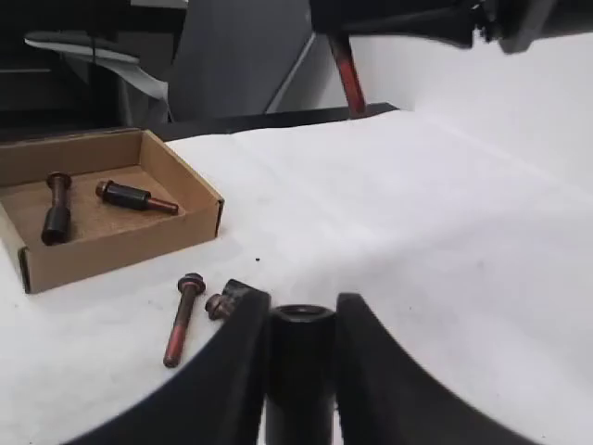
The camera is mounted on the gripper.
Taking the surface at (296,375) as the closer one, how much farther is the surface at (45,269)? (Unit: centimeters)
20.6
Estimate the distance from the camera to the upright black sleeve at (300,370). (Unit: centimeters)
10.3
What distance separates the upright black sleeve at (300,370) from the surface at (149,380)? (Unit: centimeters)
20.4
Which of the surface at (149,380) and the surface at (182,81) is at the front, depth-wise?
surface at (149,380)
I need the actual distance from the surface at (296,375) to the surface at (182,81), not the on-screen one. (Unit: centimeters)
114.5
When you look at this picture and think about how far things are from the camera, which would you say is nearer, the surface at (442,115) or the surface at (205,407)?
surface at (205,407)
